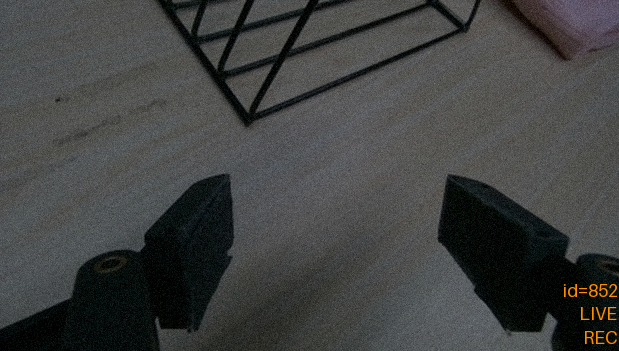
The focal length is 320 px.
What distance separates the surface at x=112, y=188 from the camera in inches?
5.5

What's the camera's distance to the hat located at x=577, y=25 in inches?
9.5

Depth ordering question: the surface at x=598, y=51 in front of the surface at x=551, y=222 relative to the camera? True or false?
False

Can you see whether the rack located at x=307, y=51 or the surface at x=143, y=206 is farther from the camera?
rack located at x=307, y=51

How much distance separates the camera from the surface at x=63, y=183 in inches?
5.3

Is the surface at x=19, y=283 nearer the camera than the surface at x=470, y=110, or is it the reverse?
surface at x=19, y=283

